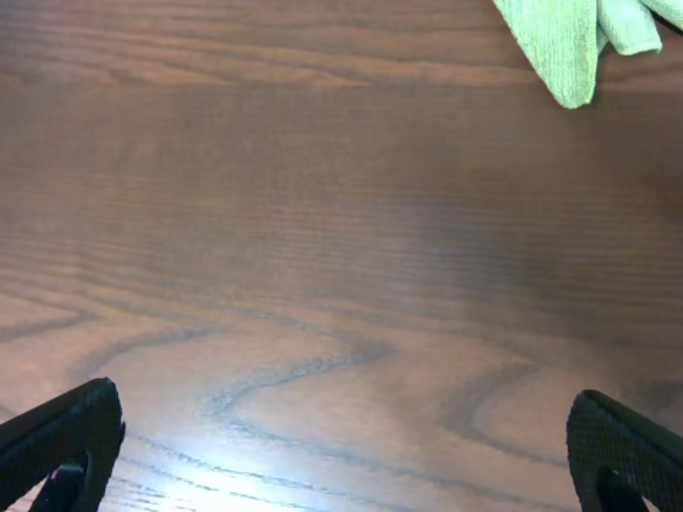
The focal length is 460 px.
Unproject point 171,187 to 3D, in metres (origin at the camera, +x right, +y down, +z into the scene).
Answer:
(-0.119, -0.048, 0.322)

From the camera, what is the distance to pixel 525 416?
25.2 cm

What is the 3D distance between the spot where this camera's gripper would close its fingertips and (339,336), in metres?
0.183

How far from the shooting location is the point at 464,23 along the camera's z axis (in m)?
0.324

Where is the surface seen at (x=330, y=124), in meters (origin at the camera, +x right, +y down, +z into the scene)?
(-0.007, -0.091, 0.318)

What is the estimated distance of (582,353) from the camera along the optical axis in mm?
256

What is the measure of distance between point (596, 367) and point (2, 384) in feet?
1.203

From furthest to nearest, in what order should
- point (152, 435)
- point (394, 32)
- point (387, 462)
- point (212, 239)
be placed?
point (394, 32), point (212, 239), point (152, 435), point (387, 462)

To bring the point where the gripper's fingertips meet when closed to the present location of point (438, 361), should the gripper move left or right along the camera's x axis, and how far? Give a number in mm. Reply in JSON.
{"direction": "right", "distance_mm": 56}

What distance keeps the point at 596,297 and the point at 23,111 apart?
0.431 meters

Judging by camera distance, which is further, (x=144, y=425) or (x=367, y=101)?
(x=367, y=101)

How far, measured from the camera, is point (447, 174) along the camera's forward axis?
296 millimetres

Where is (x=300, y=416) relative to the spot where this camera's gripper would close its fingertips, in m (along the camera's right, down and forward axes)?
(-0.023, 0.058, 0.173)

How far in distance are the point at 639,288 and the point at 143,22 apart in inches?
15.87

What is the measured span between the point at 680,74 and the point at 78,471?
370 millimetres

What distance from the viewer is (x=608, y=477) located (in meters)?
0.078

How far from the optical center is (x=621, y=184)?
10.94 inches

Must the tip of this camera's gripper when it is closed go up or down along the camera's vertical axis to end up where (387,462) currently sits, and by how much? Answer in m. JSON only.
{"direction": "down", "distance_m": 0.080}

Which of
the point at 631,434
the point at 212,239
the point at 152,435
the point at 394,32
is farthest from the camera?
the point at 394,32

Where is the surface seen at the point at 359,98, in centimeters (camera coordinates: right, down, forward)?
(1.2, -10.9, 32.0)

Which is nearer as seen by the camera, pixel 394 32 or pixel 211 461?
pixel 211 461

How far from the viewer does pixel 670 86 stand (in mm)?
290

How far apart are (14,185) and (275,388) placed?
252mm

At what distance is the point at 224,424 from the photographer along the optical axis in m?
0.273

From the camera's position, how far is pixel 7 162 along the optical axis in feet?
1.144

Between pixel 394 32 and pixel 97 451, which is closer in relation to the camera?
pixel 97 451

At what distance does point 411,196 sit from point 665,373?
0.171 metres
